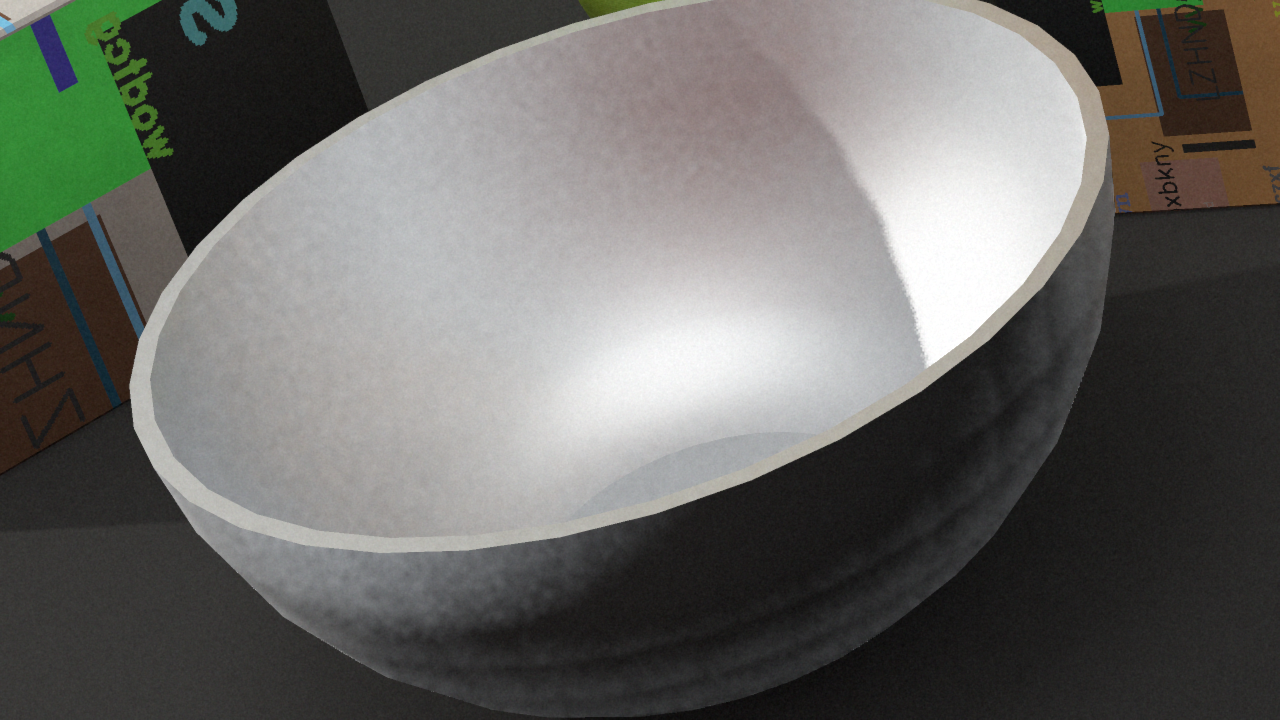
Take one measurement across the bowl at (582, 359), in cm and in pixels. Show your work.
Real size: about 13.2 cm
Opposite edges: (135, 359), (1089, 359)
Apparent size = 1089 - 135 = 954 px
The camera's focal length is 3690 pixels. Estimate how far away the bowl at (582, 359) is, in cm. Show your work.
Distance from the camera = focal length * real size / apparent size = 3690 * 13.2 / 954 = 51.1 cm
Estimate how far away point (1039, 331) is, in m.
0.46
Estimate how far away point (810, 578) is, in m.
0.46
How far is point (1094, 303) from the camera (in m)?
0.48
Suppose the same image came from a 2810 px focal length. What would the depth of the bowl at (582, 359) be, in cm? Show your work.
Distance from the camera = focal length * real size / apparent size = 2810 * 13.2 / 954 = 38.9 cm
